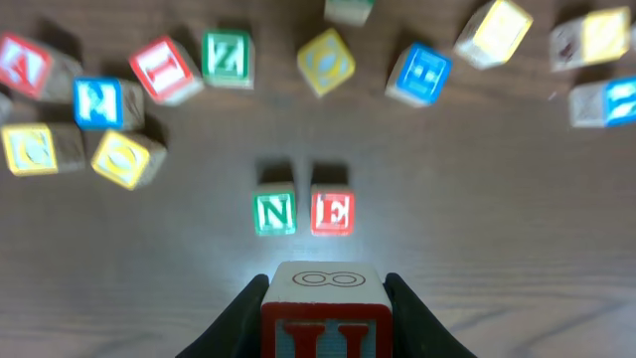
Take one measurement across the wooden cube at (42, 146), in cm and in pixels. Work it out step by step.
True size: about 3.3 cm
Edge pixels: (41, 123), (45, 174)
Size in pixels = sqrt((45 - 41)^2 + (174 - 123)^2) = 51 px
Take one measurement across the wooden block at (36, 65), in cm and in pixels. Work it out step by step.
True size: about 3.4 cm
Edge pixels: (26, 95), (44, 45)
Size in pixels = sqrt((44 - 26)^2 + (95 - 45)^2) = 53 px
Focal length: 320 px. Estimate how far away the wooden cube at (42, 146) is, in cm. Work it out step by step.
Depth = focal length * true size / size in pixels = 320 * 3.3 / 51 = 20.7 cm
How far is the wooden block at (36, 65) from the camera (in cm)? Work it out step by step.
Depth = focal length * true size / size in pixels = 320 * 3.4 / 53 = 20.5 cm
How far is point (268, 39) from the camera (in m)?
0.235
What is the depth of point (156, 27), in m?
0.229
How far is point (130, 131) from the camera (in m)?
0.226
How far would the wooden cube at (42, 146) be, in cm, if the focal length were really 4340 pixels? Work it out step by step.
Depth = focal length * true size / size in pixels = 4340 * 3.3 / 51 = 280.8 cm
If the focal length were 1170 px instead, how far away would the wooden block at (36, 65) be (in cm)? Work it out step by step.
Depth = focal length * true size / size in pixels = 1170 * 3.4 / 53 = 75.1 cm
